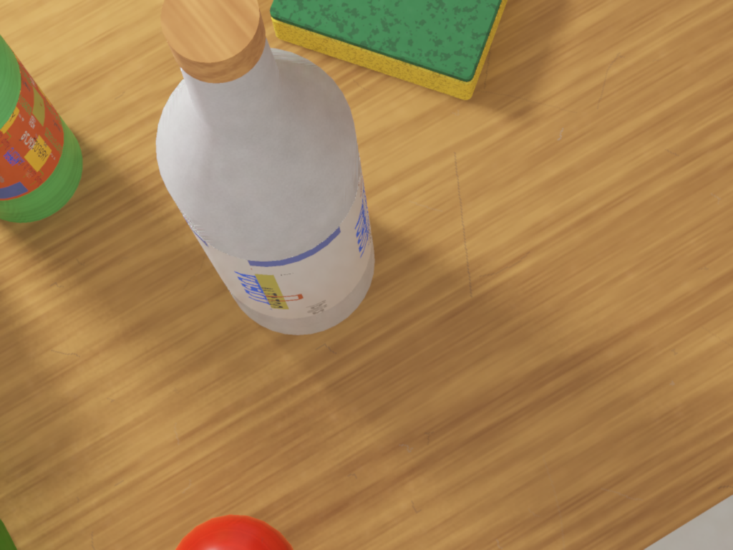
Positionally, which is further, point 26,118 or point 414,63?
point 414,63

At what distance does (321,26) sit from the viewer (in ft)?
2.362

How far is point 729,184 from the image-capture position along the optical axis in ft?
2.376

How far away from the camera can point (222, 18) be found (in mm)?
432

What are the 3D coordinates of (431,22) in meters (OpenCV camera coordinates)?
(0.033, -0.126, 0.718)

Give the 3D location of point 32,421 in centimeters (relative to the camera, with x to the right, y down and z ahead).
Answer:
(-16.5, 7.3, 71.1)

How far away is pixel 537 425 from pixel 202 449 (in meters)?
0.164

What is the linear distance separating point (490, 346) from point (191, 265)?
15.6 centimetres

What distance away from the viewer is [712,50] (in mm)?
742

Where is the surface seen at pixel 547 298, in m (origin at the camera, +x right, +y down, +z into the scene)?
(0.090, 0.012, 0.714)

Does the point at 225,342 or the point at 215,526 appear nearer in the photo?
the point at 215,526

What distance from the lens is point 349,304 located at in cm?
69.8

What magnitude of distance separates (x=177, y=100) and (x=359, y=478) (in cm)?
24.9

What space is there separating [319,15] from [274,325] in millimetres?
158

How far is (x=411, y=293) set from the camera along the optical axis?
2.356ft

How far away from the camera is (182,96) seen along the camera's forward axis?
1.673 ft

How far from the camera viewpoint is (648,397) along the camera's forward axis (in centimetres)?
70.1

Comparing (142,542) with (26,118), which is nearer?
(26,118)

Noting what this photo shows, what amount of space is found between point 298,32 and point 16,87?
0.165 metres

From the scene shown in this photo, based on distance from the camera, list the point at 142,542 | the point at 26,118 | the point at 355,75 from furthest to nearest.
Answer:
the point at 355,75 > the point at 142,542 > the point at 26,118

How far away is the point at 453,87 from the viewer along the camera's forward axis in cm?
72.8

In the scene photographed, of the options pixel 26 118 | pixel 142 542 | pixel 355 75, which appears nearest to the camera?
pixel 26 118
